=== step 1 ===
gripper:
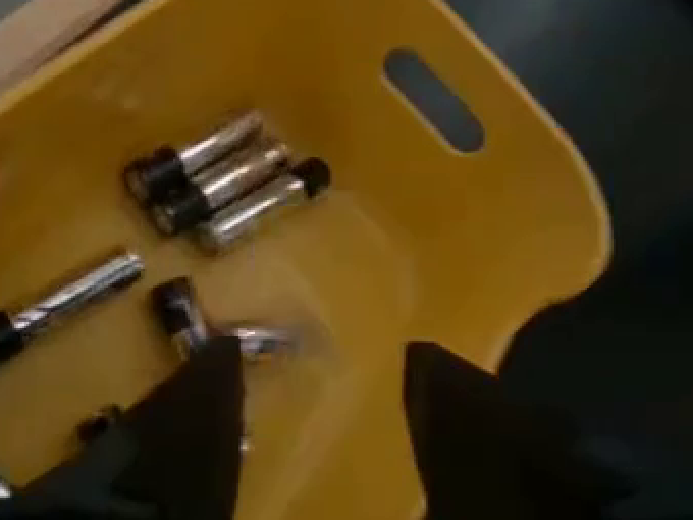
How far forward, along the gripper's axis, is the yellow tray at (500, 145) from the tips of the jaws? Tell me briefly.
6.2cm.
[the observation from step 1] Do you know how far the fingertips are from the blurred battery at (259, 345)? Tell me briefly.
The gap is 5.7cm.
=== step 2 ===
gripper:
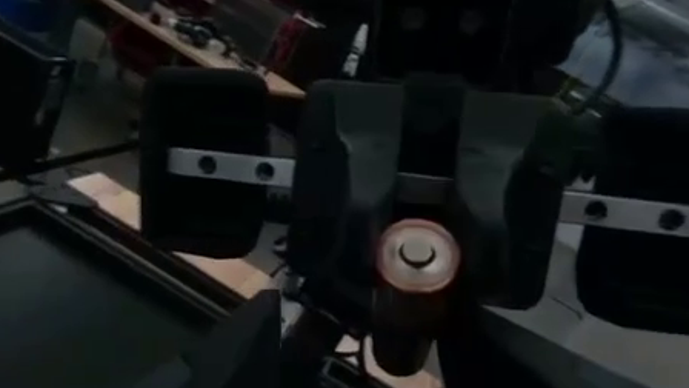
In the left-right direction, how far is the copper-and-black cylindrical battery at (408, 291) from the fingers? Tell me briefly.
Close to 0.7cm right.
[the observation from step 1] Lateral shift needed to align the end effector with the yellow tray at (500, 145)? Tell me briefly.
Estimate: 4.8cm right.
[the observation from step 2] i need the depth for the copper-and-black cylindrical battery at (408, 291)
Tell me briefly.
Estimated at 8.6cm.
